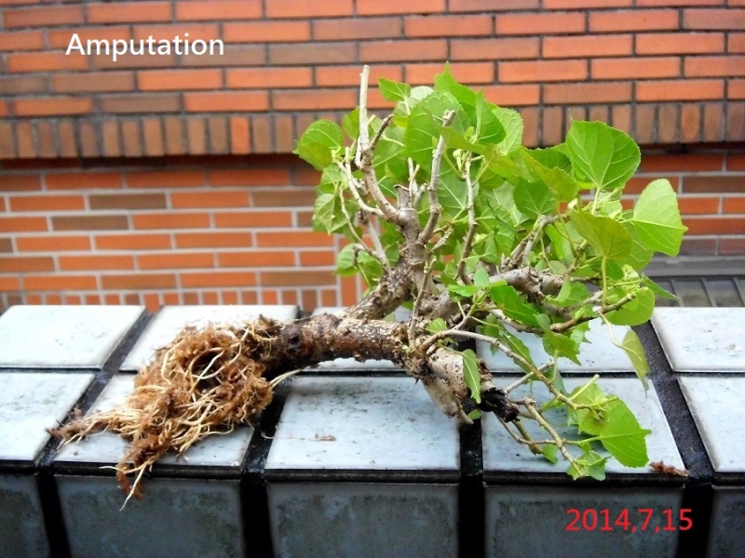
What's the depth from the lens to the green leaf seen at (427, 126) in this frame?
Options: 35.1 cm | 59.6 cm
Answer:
59.6 cm
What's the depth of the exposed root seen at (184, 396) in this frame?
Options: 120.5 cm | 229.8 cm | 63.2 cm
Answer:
63.2 cm
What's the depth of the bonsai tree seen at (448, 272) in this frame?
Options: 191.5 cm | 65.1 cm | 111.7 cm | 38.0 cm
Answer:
65.1 cm
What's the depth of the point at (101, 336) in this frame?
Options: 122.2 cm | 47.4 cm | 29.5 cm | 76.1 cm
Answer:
76.1 cm
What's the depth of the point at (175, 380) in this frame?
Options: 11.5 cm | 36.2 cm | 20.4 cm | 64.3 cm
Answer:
64.3 cm
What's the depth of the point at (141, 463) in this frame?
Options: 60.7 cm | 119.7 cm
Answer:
60.7 cm
